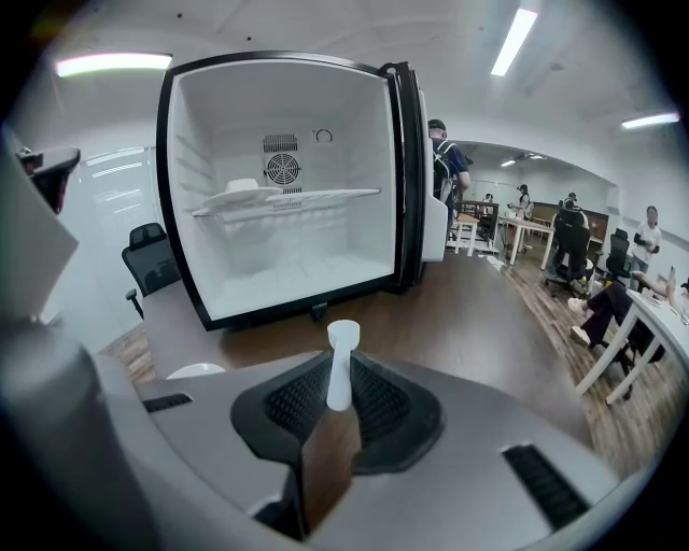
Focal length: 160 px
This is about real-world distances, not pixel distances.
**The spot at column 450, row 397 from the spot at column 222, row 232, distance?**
49.2 centimetres

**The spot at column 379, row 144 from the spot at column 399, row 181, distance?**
9.2 centimetres

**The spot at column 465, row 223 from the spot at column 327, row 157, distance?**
214.1 centimetres

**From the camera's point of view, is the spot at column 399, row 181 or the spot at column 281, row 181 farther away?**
the spot at column 281, row 181

